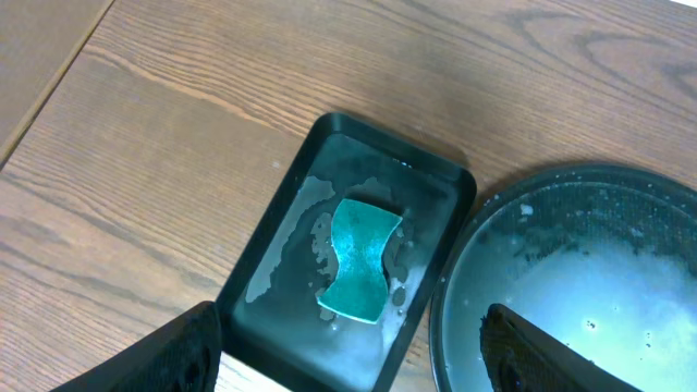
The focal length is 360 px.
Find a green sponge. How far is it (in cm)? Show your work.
Pixel: (364, 224)
Edges: (349, 317), (369, 204)
Size in the image = √((369 - 349)² + (317 - 204)²) = 115 px
True size ≈ 11.4 cm
Depth = focal length × true size / size in the image = 360 × 11.4 / 115 = 35.7 cm
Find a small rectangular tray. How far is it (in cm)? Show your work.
Pixel: (320, 352)
Edges: (259, 224), (427, 301)
Size in the image = √((427 - 259)² + (301 - 224)²) = 185 px
True size ≈ 19.6 cm
Depth = focal length × true size / size in the image = 360 × 19.6 / 185 = 38.1 cm
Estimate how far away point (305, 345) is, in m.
0.371
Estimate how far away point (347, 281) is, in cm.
35.4
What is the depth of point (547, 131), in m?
0.413
